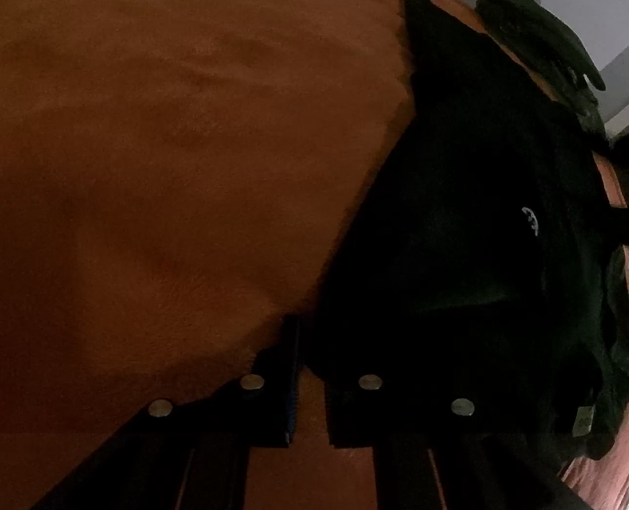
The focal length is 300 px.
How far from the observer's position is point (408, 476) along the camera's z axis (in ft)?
0.16

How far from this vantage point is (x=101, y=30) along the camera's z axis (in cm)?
11.0

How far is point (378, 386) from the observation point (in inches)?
3.04

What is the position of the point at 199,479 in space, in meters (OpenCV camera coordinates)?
(-0.023, 0.047, 0.046)

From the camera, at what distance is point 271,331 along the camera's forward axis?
10.8 cm

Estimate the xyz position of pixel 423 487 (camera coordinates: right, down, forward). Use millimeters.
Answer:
(22, 47, 44)

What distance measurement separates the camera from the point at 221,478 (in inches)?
1.88

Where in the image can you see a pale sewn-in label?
[583, 419]

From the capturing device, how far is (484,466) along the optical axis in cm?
4.5

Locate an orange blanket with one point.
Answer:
(141, 148)

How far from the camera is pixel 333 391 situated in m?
0.08

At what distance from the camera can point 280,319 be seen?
0.11 meters

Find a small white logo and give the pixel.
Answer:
(530, 219)
